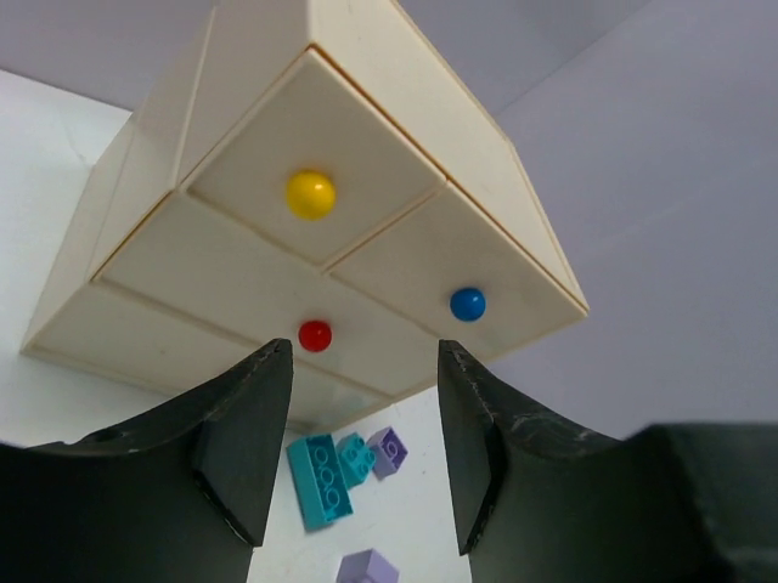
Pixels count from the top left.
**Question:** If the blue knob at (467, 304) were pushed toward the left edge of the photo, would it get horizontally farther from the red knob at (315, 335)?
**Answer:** no

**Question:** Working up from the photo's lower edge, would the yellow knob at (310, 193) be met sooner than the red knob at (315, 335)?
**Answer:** no

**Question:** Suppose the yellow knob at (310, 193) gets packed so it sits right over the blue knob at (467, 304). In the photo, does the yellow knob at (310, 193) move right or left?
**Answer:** right

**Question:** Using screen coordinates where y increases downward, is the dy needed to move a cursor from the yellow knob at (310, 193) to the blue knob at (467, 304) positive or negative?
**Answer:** positive

